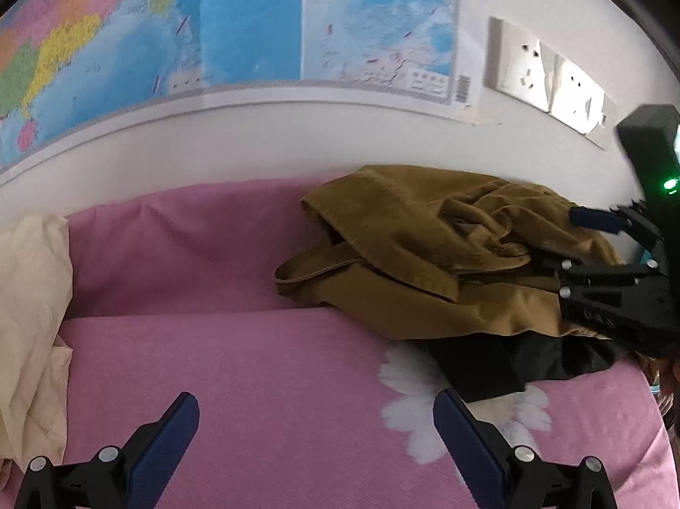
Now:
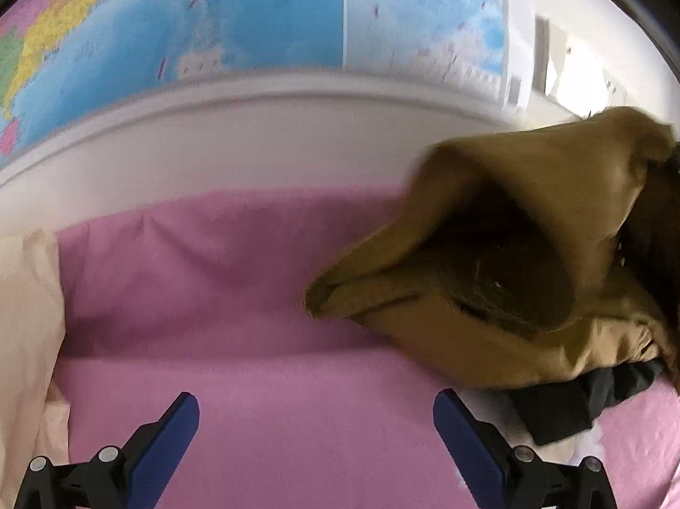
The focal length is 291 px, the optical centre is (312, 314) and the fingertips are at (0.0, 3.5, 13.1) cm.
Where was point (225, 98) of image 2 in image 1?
[206, 107]
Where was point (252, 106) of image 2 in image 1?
[228, 114]
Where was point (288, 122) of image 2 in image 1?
[257, 126]
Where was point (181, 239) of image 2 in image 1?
[171, 222]
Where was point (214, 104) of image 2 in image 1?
[197, 112]
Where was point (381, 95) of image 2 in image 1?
[334, 100]
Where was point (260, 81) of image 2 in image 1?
[234, 93]
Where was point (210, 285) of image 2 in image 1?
[193, 260]
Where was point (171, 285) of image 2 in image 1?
[161, 259]
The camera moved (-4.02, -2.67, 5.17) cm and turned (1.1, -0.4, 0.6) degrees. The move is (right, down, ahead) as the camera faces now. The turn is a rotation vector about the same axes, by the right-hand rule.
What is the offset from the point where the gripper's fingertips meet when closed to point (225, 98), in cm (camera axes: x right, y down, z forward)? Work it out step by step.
Match in image 1: (206, 107)
Lens distortion: too large to triangulate
Depth by eye ≈ 20.5 cm
Right of the camera ≈ -8.1 cm
Down from the camera ≈ -20.0 cm
From the fingertips = (right, down, depth) - fingertips = (-8.1, -20.0, 20.5) - (0.0, 3.5, 13.1) = (-8.1, -23.5, 7.4) cm
Would closing now pinch that exact spot? no
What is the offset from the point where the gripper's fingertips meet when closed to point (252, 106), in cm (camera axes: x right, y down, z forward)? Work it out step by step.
Match in image 1: (228, 114)
Lens distortion: too large to triangulate
Depth by eye ≈ 21.5 cm
Right of the camera ≈ -5.5 cm
Down from the camera ≈ -19.3 cm
From the fingertips = (right, down, depth) - fingertips = (-5.5, -19.3, 21.5) - (0.0, 3.5, 13.1) = (-5.5, -22.8, 8.4) cm
Would closing now pinch that exact spot? no
